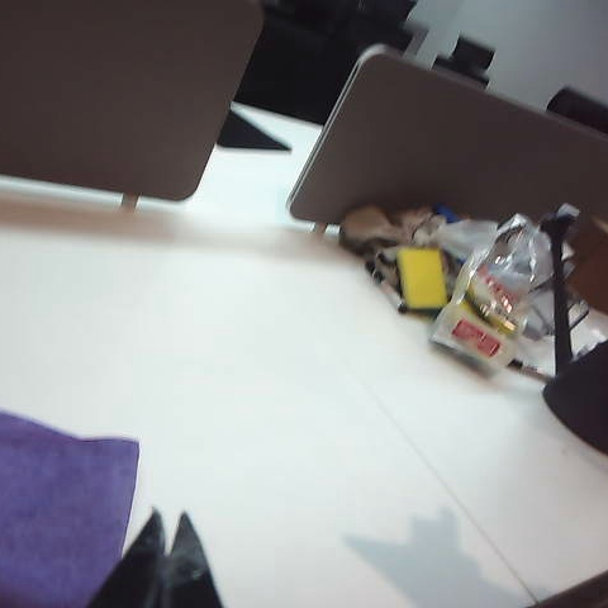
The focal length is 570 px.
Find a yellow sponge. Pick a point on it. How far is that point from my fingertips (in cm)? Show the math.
Where the fingertips would meet: pixel (168, 536), depth ≈ 9.5 cm
Yellow sponge: pixel (421, 272), depth ≈ 98.2 cm
Ahead = object depth - fingertip depth = 98.2 - 9.5 = 88.7 cm
Right of the fingertips ≈ 34.4 cm
Down from the fingertips ≈ -9.4 cm
Total distance = √(ahead² + right² + down²) = √(88.7² + 34.4² + (-9.4)²) = 95.6 cm
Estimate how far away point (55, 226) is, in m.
0.77
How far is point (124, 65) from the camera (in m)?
0.73
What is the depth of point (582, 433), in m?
0.85
